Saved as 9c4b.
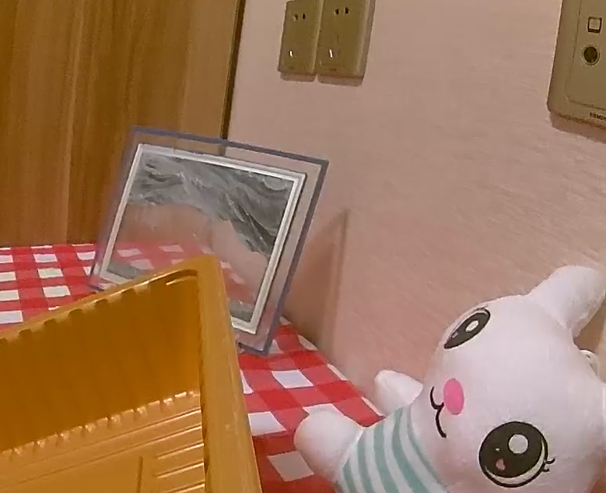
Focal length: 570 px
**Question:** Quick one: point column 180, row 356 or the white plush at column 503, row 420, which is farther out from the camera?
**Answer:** point column 180, row 356

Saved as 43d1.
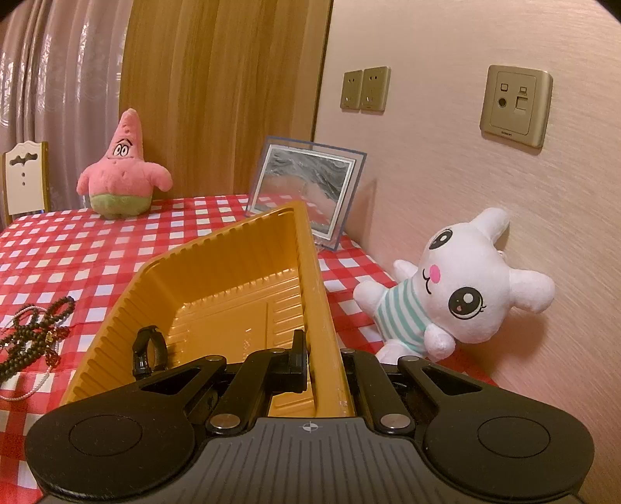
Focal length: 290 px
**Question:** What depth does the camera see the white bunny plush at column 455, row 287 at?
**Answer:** 21.3 centimeters

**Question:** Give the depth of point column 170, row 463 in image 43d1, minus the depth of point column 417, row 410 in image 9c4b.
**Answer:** -22.4 centimeters

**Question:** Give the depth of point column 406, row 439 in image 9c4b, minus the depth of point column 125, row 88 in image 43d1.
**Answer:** -21.5 centimeters

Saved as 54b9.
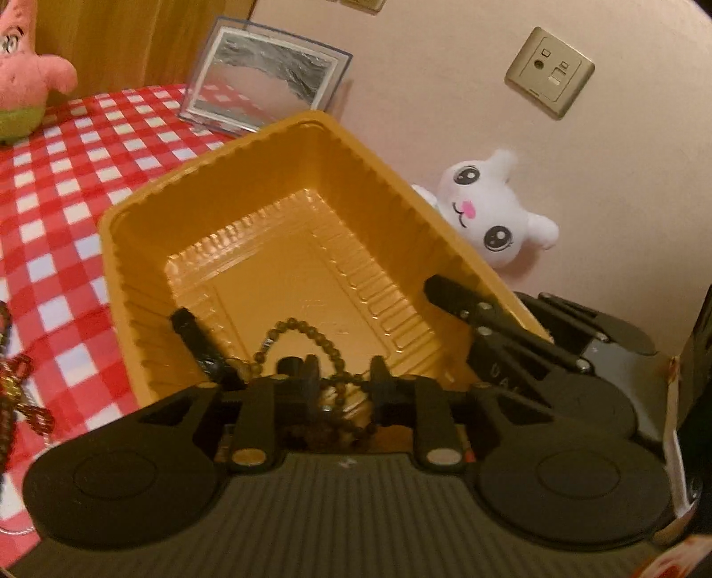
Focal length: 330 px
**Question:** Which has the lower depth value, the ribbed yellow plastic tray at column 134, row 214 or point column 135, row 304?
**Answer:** point column 135, row 304

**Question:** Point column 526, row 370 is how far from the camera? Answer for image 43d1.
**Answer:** 22.3 centimeters

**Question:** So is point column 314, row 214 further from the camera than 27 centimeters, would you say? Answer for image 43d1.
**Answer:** yes

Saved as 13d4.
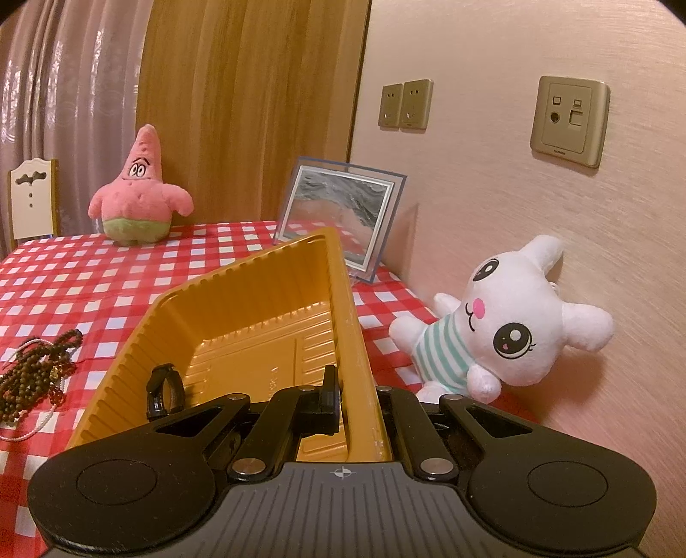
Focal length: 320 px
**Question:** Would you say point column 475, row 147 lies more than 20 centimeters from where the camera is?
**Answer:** yes

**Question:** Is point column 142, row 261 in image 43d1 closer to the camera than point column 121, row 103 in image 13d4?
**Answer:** yes

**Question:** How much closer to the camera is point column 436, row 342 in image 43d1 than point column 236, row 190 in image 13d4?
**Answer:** 43.6 centimeters

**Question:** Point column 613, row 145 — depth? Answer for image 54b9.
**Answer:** 25.2 centimeters

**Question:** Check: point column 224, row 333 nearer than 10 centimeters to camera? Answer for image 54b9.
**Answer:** no

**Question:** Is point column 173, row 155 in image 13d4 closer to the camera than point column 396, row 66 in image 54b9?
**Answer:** no

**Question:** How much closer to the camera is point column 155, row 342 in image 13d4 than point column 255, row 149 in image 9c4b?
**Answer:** 26.8 centimeters

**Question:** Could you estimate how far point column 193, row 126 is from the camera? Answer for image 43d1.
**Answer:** 58.6 centimeters

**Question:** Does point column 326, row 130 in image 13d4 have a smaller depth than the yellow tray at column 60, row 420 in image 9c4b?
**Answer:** no

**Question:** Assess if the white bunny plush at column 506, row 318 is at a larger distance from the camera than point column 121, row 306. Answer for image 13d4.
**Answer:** no

